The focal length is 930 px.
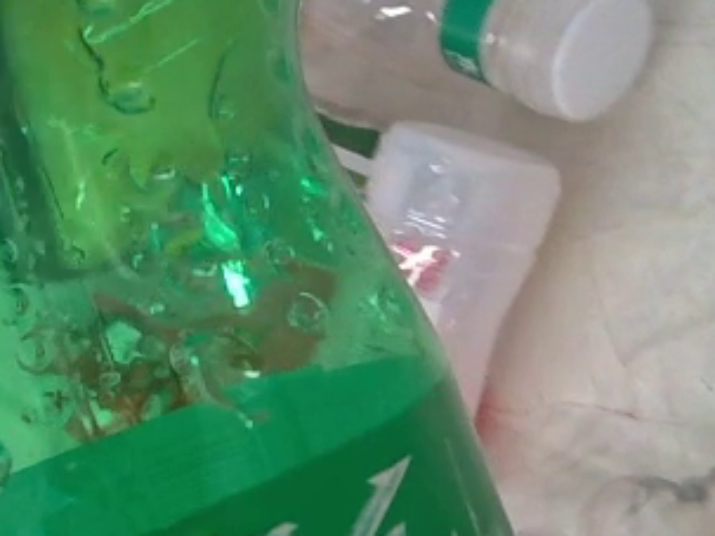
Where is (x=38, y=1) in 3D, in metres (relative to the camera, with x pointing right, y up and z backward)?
(-0.025, 0.021, -0.072)

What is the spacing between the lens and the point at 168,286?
0.071 metres

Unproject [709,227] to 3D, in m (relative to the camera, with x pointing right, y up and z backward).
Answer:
(0.098, 0.011, -0.278)

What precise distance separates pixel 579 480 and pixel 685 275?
6.9 cm

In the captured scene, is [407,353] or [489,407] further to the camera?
[489,407]

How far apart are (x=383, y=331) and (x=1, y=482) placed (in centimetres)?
3.3

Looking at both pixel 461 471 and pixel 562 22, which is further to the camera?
pixel 562 22

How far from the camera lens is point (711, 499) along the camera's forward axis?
26.3cm

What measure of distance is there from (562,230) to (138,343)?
0.840 ft

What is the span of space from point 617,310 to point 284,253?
0.232 m

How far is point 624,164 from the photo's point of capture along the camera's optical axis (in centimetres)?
29.9

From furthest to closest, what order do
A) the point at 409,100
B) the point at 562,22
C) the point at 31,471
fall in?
1. the point at 409,100
2. the point at 562,22
3. the point at 31,471

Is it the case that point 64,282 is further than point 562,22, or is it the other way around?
point 562,22

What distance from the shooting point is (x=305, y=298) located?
0.075 metres

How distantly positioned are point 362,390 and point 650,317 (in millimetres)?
229

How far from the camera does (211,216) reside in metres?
0.075

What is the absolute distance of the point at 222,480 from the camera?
0.063m

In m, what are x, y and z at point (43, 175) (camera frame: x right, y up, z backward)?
(-0.024, 0.007, -0.070)

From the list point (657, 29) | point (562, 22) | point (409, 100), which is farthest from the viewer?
point (409, 100)

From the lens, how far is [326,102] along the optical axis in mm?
327

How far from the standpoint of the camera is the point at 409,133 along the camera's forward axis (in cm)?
28.3

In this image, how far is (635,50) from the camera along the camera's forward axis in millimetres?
281

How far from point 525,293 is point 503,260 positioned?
4.1 centimetres
